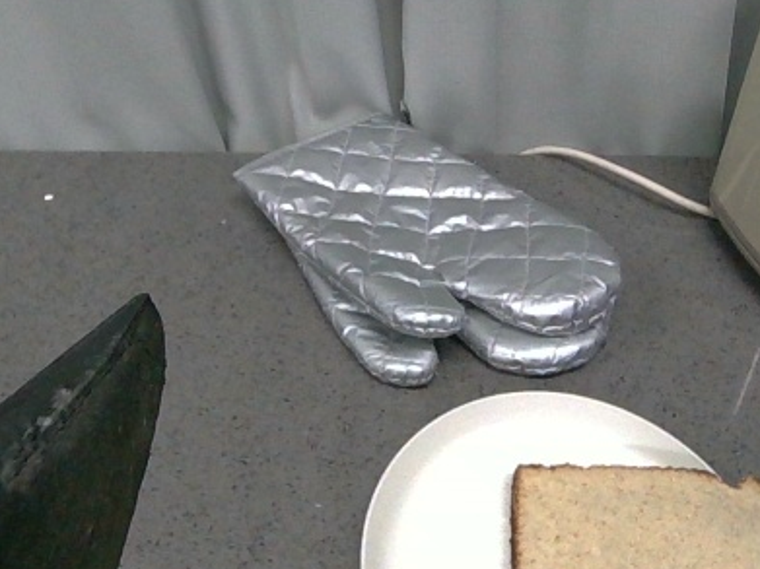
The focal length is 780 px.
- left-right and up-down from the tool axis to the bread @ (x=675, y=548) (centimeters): 11.6 to the right, then 26.0 down
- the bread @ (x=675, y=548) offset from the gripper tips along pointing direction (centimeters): 14.0
